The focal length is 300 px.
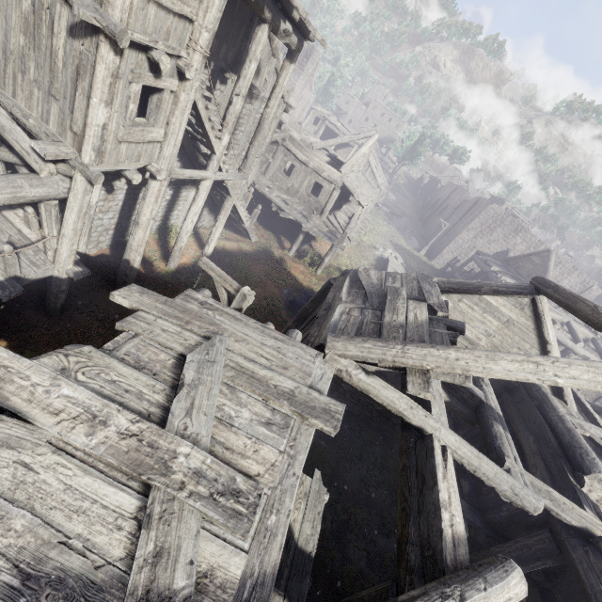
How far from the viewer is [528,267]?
25922 millimetres

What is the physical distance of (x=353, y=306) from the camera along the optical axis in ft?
23.3

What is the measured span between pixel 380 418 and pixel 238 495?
10513 millimetres

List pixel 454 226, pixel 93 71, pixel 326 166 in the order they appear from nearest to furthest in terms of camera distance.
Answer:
pixel 93 71 < pixel 326 166 < pixel 454 226

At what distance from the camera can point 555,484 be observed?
6.91m

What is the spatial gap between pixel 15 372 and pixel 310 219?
17.3m

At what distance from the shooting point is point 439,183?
6506 cm

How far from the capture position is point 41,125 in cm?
696

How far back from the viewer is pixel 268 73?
44.2 feet

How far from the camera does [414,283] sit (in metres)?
8.45

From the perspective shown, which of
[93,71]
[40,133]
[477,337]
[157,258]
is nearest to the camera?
[93,71]

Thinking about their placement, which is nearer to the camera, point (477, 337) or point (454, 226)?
point (477, 337)

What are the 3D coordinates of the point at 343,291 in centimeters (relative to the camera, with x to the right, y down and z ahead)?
(111, -26, 782)

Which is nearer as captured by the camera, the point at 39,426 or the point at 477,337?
the point at 39,426

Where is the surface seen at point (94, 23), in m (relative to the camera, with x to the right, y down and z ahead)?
(-3.74, -5.03, 5.45)

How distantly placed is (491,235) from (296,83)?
99.1 ft

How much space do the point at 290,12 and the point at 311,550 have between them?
44.3 ft

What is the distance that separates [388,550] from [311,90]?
48.6 meters

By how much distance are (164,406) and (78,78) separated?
710 cm

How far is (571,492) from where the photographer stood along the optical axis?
6535 millimetres

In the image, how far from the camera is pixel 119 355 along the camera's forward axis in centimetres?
376

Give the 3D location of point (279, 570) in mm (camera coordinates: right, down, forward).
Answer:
(-370, 4714, 5266)

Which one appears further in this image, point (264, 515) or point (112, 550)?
point (264, 515)
